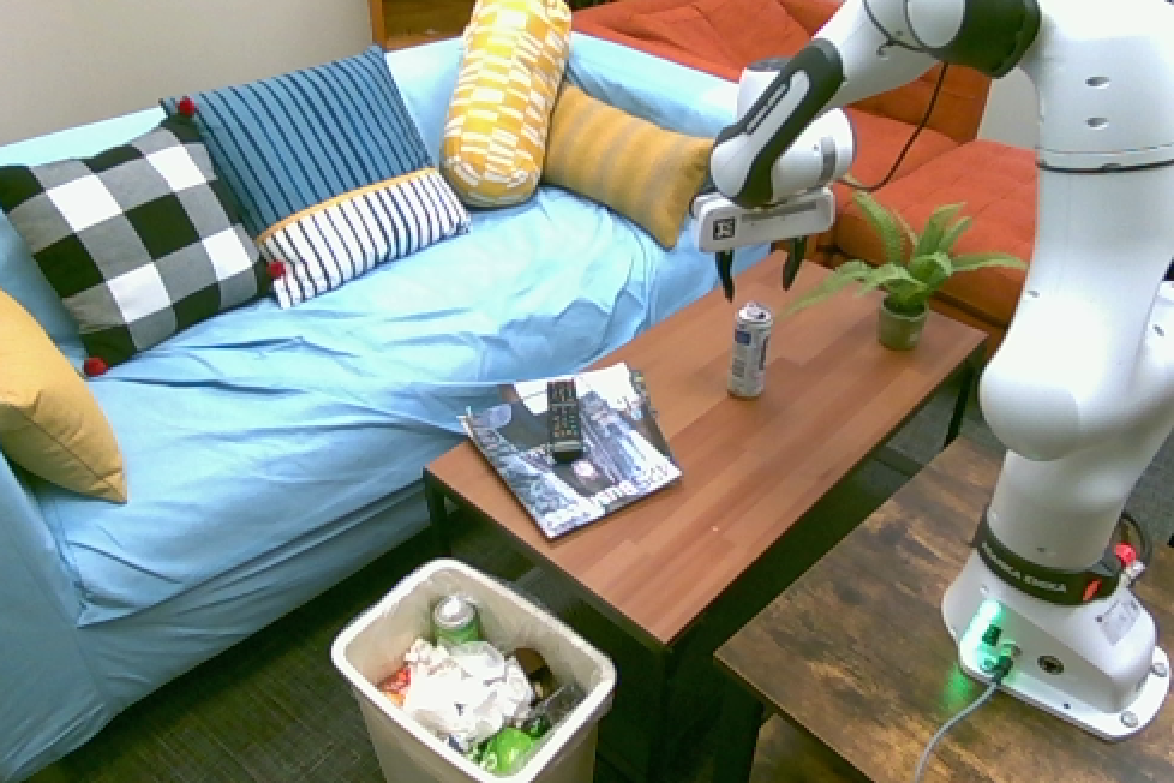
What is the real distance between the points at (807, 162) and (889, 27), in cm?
23.2
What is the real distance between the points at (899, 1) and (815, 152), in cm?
25.7
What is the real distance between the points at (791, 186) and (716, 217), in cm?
17.0
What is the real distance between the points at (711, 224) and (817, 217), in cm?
15.4
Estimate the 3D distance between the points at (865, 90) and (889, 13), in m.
0.09
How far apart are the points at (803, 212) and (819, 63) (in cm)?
37.1
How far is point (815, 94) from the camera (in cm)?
95.0
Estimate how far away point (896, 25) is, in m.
0.87
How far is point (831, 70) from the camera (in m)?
0.93
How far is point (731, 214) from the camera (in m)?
1.26
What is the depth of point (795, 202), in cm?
128.0
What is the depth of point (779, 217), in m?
1.28
